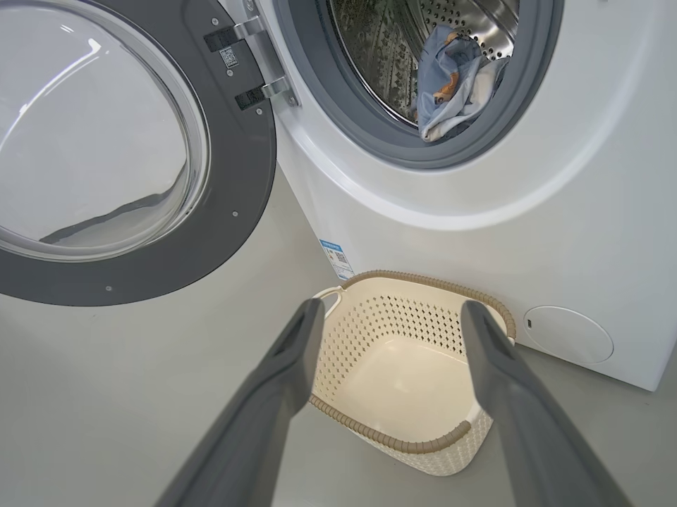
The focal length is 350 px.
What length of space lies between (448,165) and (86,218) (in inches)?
17.04

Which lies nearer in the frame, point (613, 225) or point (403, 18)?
point (613, 225)

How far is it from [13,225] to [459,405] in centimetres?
58.1

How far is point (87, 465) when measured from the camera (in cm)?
61.4

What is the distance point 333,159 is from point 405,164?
12.9 cm

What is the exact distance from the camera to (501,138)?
0.31m

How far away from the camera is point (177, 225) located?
0.49 metres

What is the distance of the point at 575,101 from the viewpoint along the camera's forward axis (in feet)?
0.79

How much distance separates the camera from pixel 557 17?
22.1 centimetres

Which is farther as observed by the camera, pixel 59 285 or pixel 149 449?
pixel 149 449

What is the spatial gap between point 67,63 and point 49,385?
2.624ft

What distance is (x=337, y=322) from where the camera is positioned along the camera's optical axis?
1.746ft

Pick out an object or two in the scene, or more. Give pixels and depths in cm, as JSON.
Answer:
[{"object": "cream basket", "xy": [409, 380], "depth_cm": 51.6}, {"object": "white washing machine", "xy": [601, 177], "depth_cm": 24.6}]

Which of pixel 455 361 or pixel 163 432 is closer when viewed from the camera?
pixel 455 361

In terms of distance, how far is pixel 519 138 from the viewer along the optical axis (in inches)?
11.58

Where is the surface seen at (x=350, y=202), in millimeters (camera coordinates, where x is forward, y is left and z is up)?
(517, -18, 76)

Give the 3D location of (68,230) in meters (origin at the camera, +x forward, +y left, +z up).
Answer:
(0.440, 0.320, 0.027)

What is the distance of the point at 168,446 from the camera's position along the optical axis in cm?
58.2
